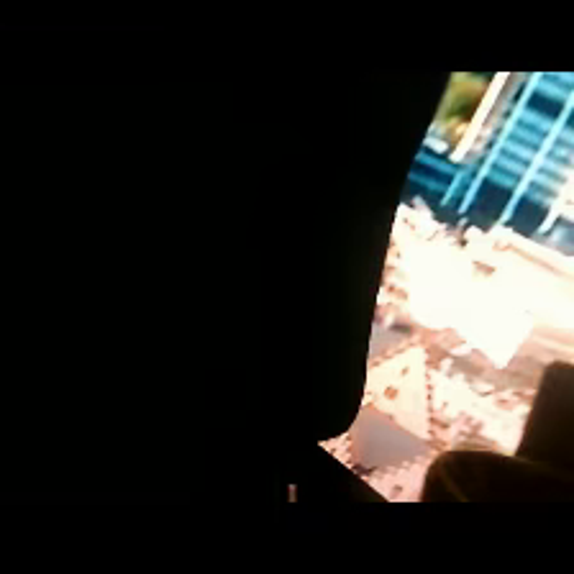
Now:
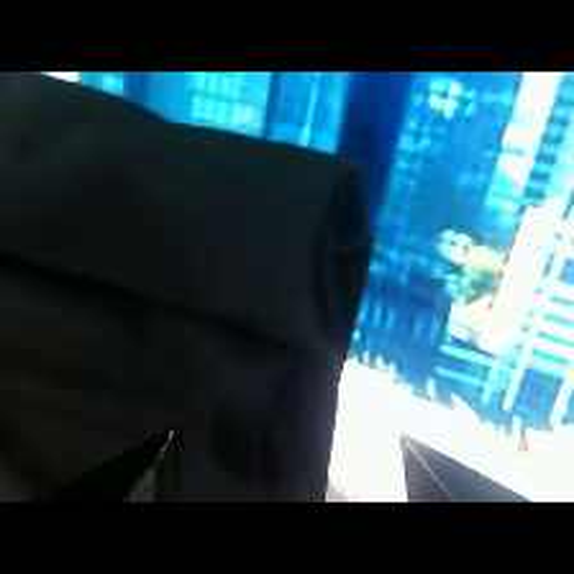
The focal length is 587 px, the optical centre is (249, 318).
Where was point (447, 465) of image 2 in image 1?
on the gripper
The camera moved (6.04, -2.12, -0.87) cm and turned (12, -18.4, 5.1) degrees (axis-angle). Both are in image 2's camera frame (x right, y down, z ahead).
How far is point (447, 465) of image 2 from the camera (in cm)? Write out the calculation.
Same point in image 1: it moves with the camera, so can't triangulate
Depth by eye ≈ 16.1 cm
